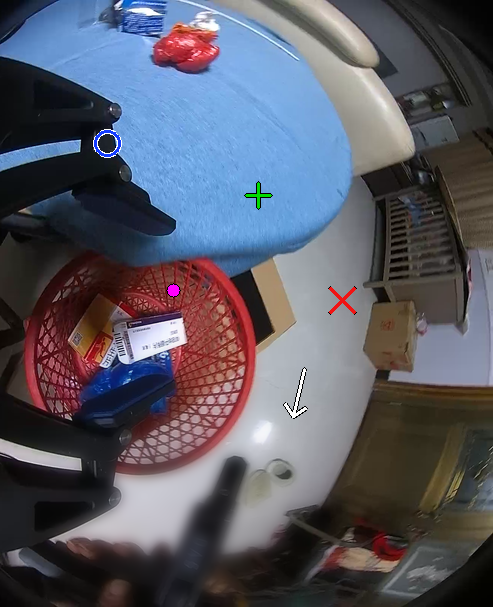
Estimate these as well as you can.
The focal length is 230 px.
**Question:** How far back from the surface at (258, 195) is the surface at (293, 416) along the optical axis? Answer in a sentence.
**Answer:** In this image, the surface at (293, 416) is behind the surface at (258, 195) by roughly 89.2cm.

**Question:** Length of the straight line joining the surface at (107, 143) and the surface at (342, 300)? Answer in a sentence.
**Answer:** The real-world distance between the surface at (107, 143) and the surface at (342, 300) is approximately 158.4cm.

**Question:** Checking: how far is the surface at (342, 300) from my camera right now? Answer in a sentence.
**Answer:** The camera is separated from the surface at (342, 300) by 144.0cm.

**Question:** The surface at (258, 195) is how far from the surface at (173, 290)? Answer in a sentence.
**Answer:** The distance separating the surface at (173, 290) and the surface at (258, 195) is roughly 15.4cm.

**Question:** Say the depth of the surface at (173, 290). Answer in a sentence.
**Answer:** The range from the camera to the surface at (173, 290) is 28.7cm.

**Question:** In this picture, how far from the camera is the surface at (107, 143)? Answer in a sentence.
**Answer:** From the viewpoint of this photo, the surface at (107, 143) is 6.1cm away.

